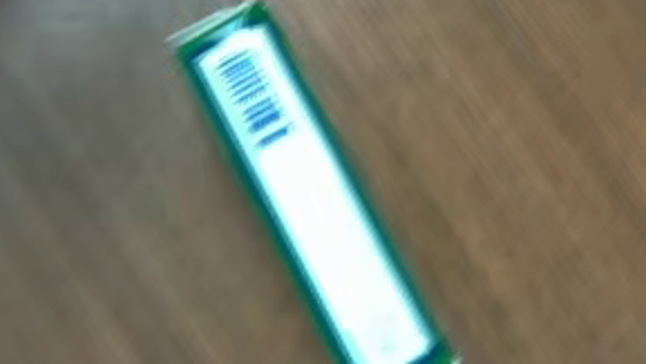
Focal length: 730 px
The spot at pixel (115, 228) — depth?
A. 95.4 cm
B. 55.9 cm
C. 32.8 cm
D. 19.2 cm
D. 19.2 cm
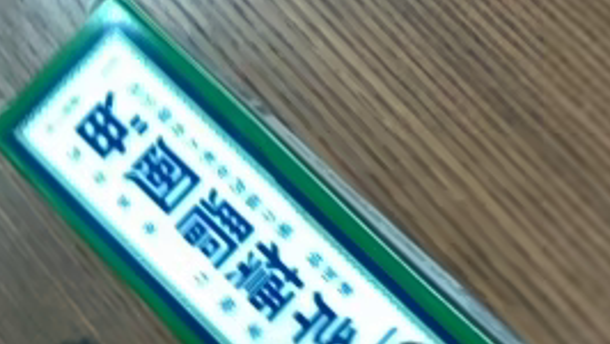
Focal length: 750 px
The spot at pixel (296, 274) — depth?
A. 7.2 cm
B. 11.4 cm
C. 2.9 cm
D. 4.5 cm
B. 11.4 cm
